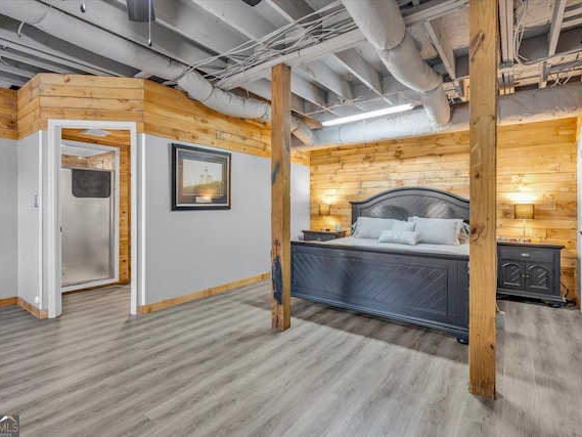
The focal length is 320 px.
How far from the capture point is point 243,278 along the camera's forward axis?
5041 millimetres

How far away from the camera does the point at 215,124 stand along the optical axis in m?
4.54

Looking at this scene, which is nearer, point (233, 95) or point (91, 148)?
point (233, 95)

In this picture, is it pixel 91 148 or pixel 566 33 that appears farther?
pixel 91 148

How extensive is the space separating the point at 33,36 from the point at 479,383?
4596mm

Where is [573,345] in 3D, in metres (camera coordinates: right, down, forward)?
(2.55, 1.15, 2.94)

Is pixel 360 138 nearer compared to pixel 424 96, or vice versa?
pixel 424 96

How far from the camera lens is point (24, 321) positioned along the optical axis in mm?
3396

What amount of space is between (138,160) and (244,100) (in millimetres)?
1550

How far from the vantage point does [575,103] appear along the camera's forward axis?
364 centimetres

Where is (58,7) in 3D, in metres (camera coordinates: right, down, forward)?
(-1.78, -1.61, 2.36)

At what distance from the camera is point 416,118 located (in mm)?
4662

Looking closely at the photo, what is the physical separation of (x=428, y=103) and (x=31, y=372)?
15.3 ft

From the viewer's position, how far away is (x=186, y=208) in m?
4.13

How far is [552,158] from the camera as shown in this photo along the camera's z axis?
4529 millimetres

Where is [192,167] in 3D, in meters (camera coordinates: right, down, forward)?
(-1.32, -0.69, 4.21)

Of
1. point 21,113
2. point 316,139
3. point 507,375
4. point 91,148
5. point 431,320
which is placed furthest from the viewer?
point 316,139

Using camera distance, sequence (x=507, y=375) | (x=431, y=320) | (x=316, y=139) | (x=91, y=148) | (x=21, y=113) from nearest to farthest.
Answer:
(x=507, y=375) < (x=431, y=320) < (x=21, y=113) < (x=91, y=148) < (x=316, y=139)

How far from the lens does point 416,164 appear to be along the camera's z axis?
5.57 meters

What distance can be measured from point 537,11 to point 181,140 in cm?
386

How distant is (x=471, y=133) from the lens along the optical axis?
2.16 m

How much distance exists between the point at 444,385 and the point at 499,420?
393mm

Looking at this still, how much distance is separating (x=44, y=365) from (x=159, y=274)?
1473mm
